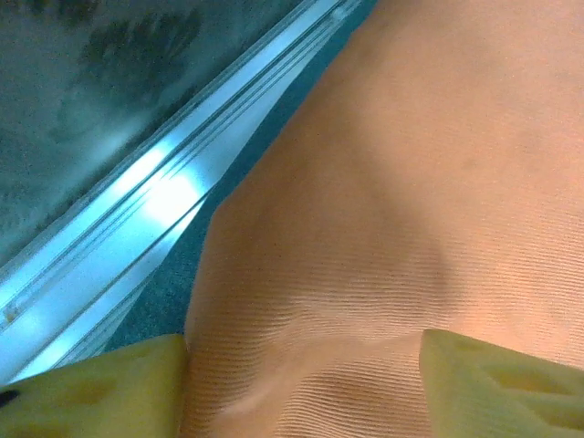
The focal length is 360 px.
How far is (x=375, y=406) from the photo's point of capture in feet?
0.353

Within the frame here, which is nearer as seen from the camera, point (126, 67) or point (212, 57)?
point (126, 67)

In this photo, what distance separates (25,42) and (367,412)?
0.131 metres

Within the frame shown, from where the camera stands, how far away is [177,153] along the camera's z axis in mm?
193

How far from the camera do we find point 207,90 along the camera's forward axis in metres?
0.194

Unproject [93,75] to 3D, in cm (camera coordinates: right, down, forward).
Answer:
(-6.2, -4.4, 10.8)

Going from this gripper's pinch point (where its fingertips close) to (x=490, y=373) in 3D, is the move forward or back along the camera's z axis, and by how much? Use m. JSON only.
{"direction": "back", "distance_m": 0.026}

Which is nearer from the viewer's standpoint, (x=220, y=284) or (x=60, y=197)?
(x=220, y=284)

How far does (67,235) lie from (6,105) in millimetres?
112

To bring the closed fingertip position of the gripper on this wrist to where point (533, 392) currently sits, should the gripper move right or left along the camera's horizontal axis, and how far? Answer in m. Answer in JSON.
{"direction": "right", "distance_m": 0.042}

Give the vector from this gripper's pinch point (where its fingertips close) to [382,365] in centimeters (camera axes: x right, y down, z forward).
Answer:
(2.5, 1.0, 1.4)

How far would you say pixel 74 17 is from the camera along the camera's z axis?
0.274ft

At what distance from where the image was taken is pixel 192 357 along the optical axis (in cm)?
8.4

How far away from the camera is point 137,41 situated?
0.112 meters

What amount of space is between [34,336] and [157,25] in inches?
6.58

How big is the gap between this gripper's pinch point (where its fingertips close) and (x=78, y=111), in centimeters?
10.6

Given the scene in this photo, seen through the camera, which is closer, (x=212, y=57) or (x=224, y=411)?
(x=224, y=411)

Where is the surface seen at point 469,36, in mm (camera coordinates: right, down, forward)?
(62, -65, 125)

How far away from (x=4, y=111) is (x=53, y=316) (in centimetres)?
13.0

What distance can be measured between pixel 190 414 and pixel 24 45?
9.1 centimetres

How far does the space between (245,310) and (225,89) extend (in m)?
0.147

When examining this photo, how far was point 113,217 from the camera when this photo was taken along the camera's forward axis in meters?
0.188

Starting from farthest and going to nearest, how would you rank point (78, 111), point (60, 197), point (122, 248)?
point (122, 248) → point (60, 197) → point (78, 111)

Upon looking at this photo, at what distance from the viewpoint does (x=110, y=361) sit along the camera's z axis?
76 mm

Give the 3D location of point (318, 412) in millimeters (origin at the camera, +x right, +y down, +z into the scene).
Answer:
(7, 57, 105)

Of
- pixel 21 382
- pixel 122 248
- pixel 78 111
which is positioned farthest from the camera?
pixel 122 248

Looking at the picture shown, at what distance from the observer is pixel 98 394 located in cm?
6.7
